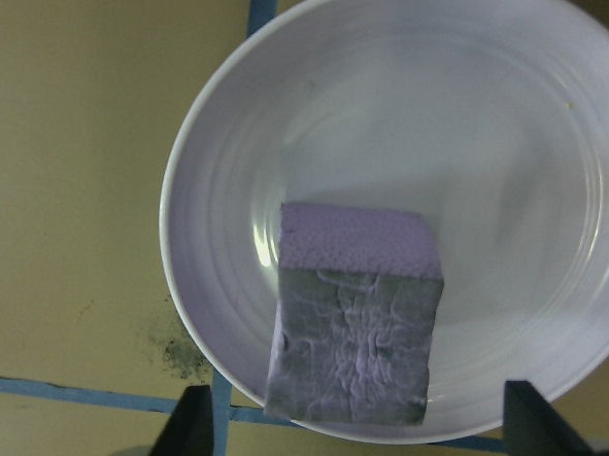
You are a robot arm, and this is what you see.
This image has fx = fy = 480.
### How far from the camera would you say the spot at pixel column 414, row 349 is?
Around 0.161 metres.

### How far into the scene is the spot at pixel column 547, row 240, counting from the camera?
Around 0.206 metres.

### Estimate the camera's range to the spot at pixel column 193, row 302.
Around 0.202 metres.

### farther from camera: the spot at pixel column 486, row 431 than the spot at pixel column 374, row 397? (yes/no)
Yes.

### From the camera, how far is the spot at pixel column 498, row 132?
Around 0.189 metres.

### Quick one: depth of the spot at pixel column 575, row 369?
Around 0.207 metres.

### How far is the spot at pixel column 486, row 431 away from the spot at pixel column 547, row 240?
Around 0.117 metres.

